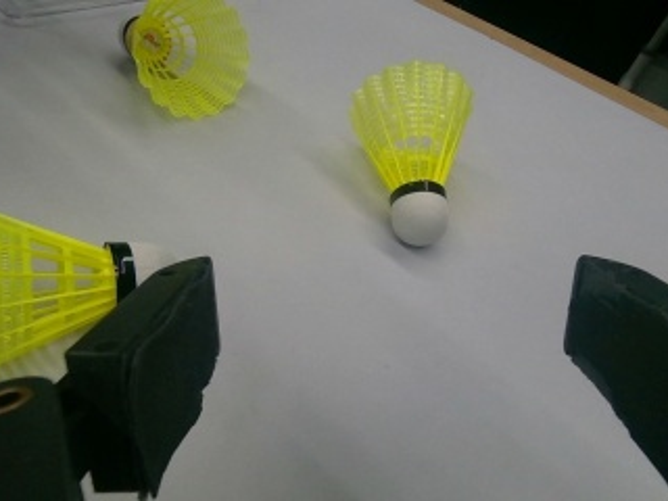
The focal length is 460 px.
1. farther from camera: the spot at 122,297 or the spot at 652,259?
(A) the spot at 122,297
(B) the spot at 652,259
B
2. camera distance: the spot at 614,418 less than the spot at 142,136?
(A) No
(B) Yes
B
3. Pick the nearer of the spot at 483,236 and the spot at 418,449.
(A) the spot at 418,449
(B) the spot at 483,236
A
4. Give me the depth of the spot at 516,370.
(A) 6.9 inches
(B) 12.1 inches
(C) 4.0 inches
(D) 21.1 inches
A
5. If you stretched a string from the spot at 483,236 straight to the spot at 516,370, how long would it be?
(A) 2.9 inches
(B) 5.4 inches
A
